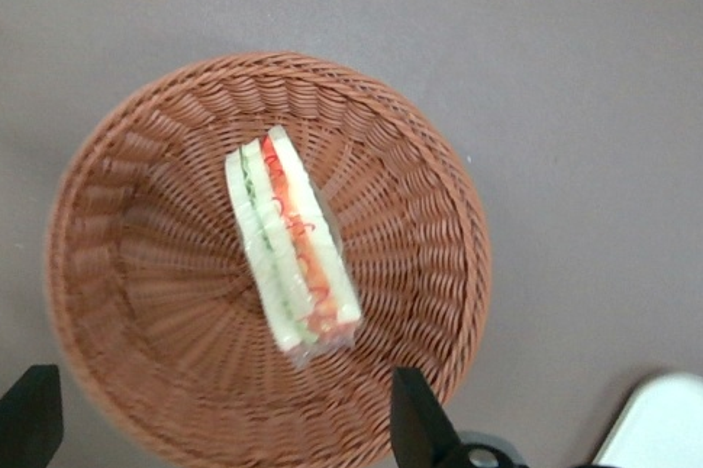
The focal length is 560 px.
> With the gripper at the image centre, which of its sides is more likely to bump the cream-beige tray at pixel <680, 449>, left or right?
A. left
B. right
B.
> Suppose someone pokes the round reddish-brown wicker basket at pixel <125, 276> so it slides right in the picture; does it go toward the centre or away from the centre of the frame?
A. toward the centre
B. away from the centre
A.
